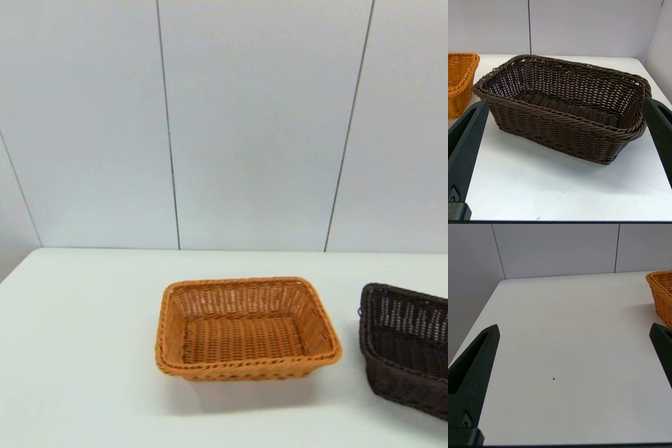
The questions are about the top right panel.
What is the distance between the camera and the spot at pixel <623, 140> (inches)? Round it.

About 10 inches.

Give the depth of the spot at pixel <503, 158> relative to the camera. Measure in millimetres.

About 314 millimetres.

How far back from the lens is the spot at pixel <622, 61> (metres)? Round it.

About 0.62 metres.

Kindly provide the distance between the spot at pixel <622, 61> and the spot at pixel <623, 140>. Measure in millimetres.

About 439 millimetres.

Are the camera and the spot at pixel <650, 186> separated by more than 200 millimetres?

Yes.

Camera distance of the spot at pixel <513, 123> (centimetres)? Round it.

About 32 centimetres.

